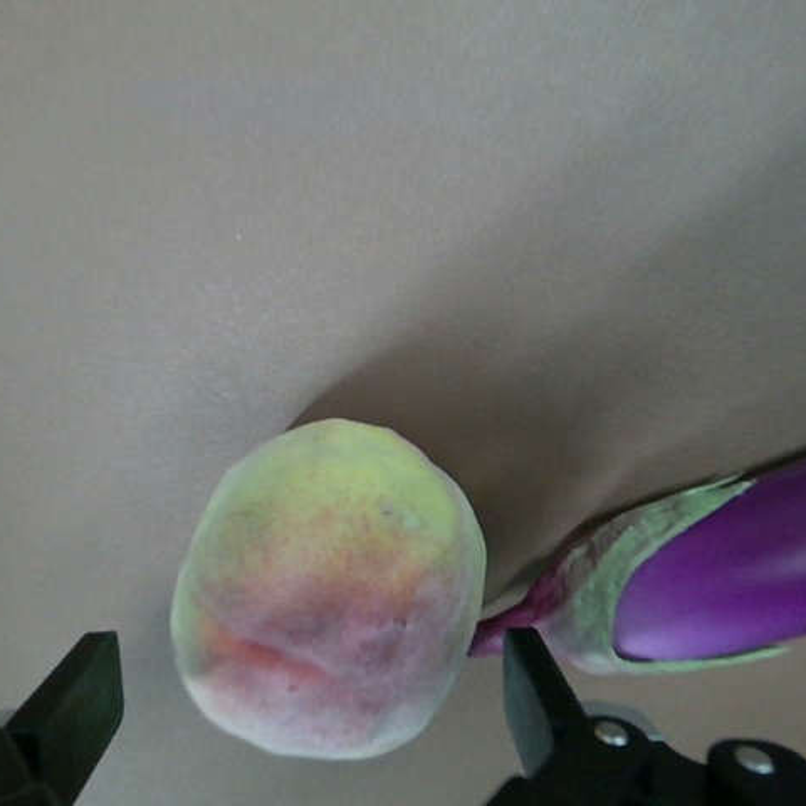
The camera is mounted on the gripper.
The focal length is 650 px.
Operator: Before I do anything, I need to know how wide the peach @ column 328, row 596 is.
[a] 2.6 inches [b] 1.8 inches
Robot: a
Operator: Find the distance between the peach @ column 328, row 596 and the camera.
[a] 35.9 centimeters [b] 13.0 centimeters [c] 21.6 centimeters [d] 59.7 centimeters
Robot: b
